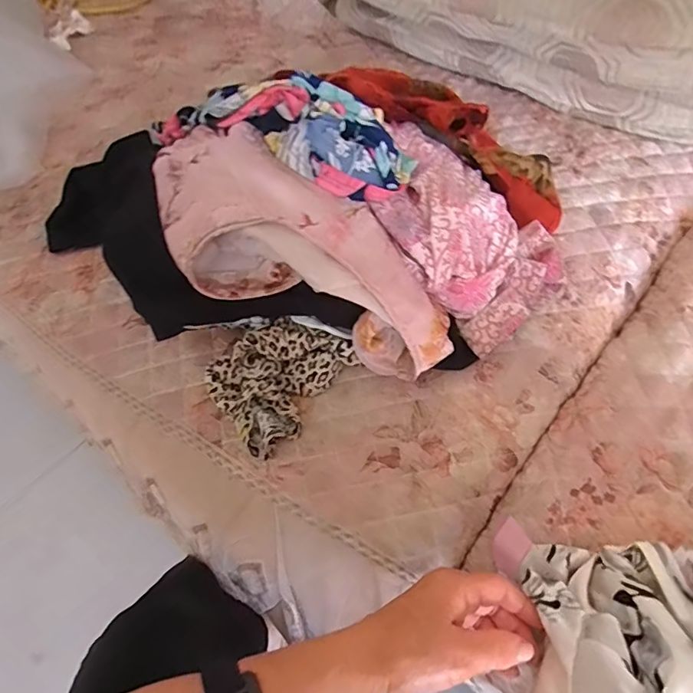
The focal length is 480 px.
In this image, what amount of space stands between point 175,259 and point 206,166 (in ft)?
0.276

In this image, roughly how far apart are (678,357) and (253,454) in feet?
1.429

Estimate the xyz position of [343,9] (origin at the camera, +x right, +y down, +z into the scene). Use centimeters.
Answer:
(-0.6, -61.5, 86.8)

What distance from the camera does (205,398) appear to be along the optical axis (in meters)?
0.466

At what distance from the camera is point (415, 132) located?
51.1 centimetres

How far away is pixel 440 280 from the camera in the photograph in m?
0.425

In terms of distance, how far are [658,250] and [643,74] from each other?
219mm

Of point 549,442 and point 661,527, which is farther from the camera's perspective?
point 549,442

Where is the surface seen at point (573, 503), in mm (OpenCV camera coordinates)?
(196, 135, 411)

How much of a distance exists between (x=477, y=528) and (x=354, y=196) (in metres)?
0.319

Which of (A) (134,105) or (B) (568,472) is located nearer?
(B) (568,472)

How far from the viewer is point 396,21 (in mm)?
776

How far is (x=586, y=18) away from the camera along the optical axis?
22.63 inches

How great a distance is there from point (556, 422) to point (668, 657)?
22.9 cm

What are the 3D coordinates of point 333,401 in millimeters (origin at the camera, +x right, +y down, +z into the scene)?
(-12, 53, 460)

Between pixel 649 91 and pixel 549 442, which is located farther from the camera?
pixel 649 91

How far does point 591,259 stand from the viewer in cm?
55.5

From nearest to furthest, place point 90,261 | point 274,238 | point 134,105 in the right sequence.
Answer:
point 274,238, point 90,261, point 134,105

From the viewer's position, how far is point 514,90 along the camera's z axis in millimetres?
738

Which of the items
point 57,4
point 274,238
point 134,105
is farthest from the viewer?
point 57,4

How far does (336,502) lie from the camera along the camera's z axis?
0.420 metres

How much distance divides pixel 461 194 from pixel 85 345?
1.396ft

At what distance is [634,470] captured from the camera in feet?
1.384
